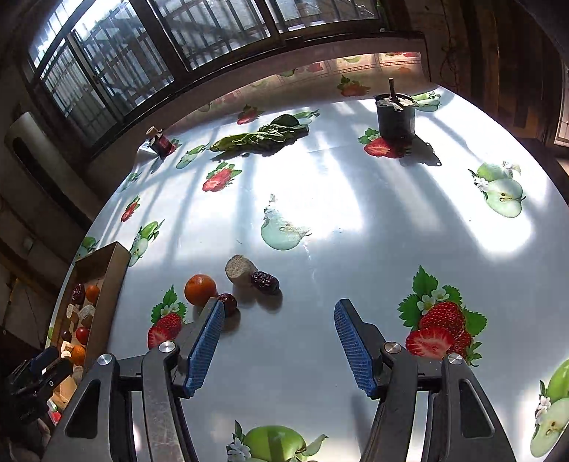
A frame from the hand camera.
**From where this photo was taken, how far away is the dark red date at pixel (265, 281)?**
approximately 18.4 cm

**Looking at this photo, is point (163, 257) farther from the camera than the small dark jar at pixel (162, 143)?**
no

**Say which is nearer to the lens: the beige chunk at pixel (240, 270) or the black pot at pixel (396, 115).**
the beige chunk

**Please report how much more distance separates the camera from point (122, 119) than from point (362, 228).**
approximately 98.5 cm

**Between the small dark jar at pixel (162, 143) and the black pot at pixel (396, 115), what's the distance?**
approximately 59.6 cm

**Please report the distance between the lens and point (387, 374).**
approximately 6.3 cm

